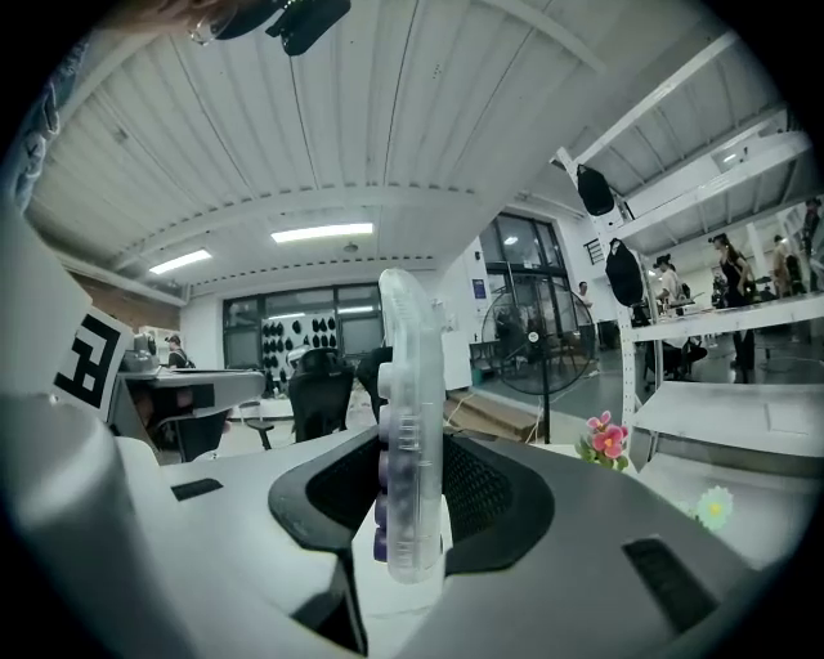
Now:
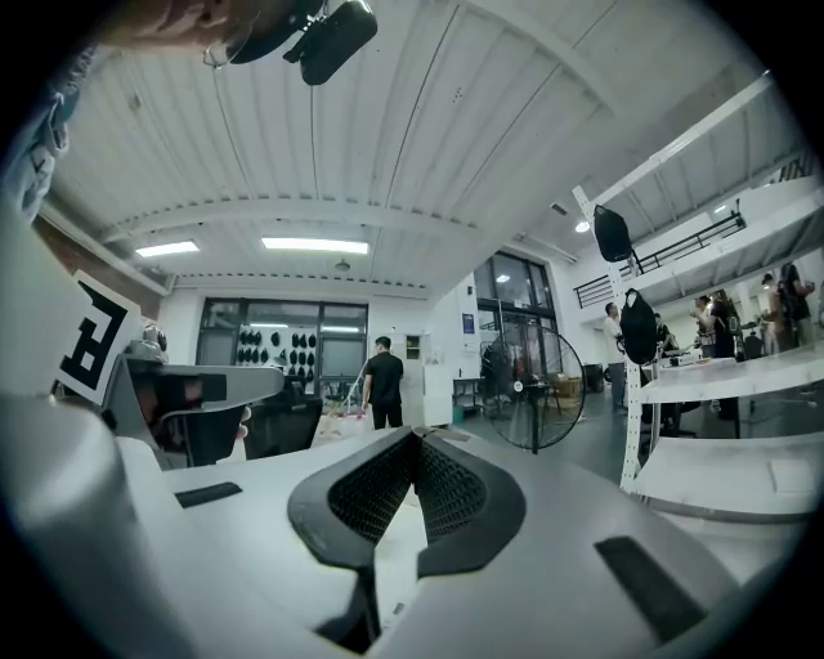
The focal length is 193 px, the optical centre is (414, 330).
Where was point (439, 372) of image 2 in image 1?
[455, 338]
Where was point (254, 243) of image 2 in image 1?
[262, 241]
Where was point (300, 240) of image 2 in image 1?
[308, 229]
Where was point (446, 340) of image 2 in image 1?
[458, 307]
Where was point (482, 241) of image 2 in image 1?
[481, 206]
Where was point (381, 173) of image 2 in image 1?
[375, 154]
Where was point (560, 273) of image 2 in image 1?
[568, 230]
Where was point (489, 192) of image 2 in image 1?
[483, 157]
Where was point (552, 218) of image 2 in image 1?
[554, 174]
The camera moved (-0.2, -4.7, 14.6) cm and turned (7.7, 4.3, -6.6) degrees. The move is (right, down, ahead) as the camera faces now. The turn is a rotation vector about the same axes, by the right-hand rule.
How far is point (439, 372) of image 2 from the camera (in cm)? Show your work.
In image 1: (455, 338)
Lens distortion: small
With the camera's turn undone = (455, 338) rotated by (-7.7, -4.3, 6.6) degrees = (438, 368)
Parallax in y = 368 - 372 = -4 px, too small to triangulate
Depth ≈ 317.6 cm
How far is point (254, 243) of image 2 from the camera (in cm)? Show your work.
In image 1: (262, 241)
Lens distortion: too large to triangulate
Depth ≈ 211.6 cm
